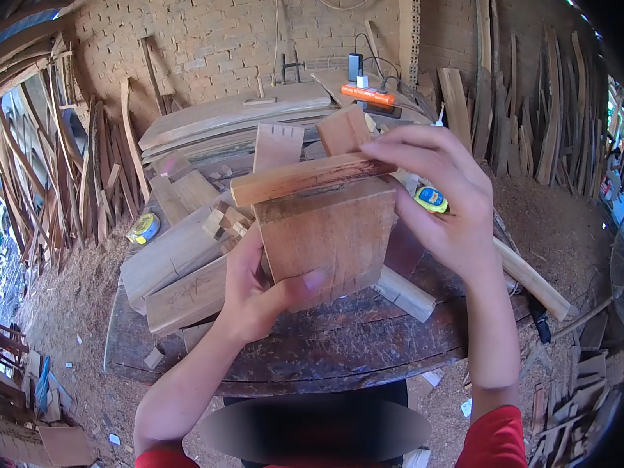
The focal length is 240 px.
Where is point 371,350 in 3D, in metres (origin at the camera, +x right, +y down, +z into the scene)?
(0.081, 0.154, 0.286)

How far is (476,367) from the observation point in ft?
0.767

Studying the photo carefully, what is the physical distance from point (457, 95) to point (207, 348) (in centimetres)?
263.4

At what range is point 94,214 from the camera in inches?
55.81

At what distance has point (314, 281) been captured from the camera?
0.184 m

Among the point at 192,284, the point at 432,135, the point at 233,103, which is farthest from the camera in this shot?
the point at 233,103

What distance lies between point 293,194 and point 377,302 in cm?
23.2

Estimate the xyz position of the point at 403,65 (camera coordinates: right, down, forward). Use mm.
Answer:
(814, -1434, 1575)

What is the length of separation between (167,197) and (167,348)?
31.1 cm

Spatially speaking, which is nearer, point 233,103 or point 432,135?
point 432,135

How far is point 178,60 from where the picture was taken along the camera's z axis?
1.340m

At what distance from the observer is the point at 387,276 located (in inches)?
12.65

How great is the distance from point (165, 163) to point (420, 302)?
64.3cm

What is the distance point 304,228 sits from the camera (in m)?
0.157

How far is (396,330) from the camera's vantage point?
30.0 centimetres

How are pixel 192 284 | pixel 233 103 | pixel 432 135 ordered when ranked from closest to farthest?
1. pixel 432 135
2. pixel 192 284
3. pixel 233 103

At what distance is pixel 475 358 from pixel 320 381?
0.214 meters

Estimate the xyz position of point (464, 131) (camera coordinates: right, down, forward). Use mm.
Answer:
(1453, -952, 1773)

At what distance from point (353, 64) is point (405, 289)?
0.920m

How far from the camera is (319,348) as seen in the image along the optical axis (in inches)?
11.50

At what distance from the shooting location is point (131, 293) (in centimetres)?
29.4

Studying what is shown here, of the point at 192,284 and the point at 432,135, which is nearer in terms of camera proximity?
the point at 432,135
